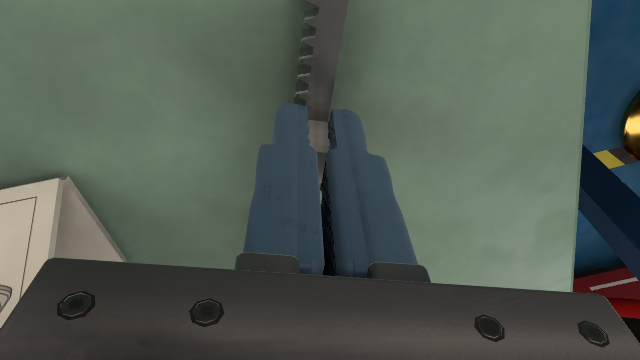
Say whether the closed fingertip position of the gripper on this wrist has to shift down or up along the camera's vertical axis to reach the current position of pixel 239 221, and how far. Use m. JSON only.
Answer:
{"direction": "down", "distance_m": 0.034}

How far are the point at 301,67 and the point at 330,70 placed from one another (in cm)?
1.2

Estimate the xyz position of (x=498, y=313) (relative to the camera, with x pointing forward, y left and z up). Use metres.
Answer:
(0.067, -0.029, -0.022)

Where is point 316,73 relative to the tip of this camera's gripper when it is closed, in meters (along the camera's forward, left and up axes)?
(-0.013, -0.001, 0.021)

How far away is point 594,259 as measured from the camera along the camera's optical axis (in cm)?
148.3

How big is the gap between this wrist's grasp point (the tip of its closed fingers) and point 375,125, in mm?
32

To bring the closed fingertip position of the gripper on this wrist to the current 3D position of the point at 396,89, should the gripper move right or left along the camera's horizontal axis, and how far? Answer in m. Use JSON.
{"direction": "right", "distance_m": 0.032}

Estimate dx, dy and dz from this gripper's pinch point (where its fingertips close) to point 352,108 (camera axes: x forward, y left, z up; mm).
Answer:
(14, -15, 14)

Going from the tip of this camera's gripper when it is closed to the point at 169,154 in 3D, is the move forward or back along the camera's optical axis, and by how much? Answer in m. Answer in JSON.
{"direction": "forward", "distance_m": 0.023}

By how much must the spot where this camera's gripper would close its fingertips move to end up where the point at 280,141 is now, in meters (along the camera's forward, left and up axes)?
(-0.031, 0.009, -0.003)

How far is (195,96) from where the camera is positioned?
16.1cm

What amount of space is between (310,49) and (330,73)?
0.011 meters

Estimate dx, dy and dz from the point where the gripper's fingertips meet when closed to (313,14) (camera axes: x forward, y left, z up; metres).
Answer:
(-0.021, 0.000, 0.038)

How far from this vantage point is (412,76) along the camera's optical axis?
160 millimetres

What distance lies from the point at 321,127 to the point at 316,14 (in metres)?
0.037

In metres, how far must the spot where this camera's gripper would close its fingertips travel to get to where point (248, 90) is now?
0.033

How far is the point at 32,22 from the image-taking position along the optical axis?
143 mm

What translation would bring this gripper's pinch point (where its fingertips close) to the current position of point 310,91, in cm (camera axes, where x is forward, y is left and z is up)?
(-0.9, 0.1, 1.6)

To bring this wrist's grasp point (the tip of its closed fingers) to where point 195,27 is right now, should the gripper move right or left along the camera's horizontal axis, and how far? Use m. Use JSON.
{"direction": "left", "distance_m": 0.042}

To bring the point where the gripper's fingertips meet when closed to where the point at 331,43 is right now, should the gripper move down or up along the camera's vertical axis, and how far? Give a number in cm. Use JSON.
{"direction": "up", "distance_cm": 3.0}
